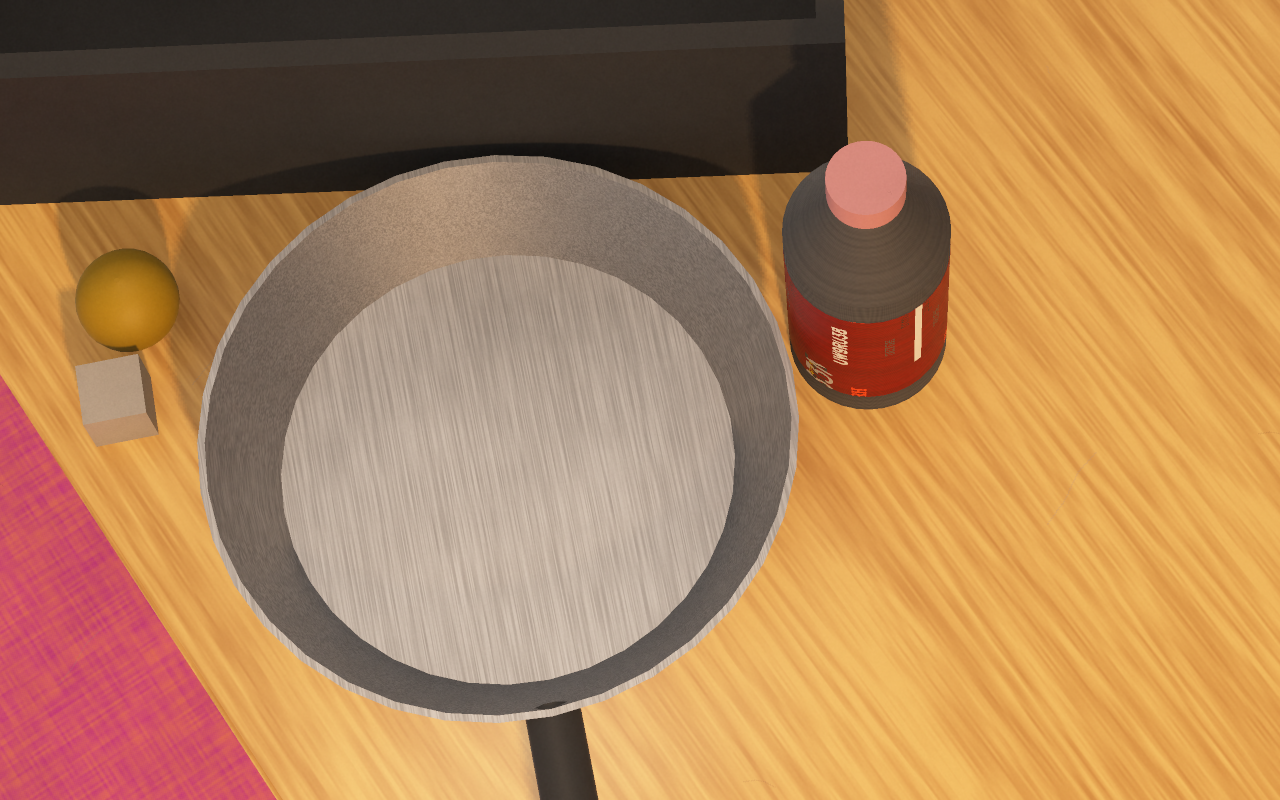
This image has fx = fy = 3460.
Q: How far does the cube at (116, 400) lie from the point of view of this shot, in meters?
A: 1.41 m.
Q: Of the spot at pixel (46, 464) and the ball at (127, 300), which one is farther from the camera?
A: The spot at pixel (46, 464).
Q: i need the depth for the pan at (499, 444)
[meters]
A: 1.41 m.
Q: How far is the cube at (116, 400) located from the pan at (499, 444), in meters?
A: 0.16 m.
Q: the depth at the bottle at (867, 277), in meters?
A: 1.30 m.
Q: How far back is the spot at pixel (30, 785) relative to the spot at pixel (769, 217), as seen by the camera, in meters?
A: 0.76 m.
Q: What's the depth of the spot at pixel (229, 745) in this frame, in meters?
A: 2.21 m.
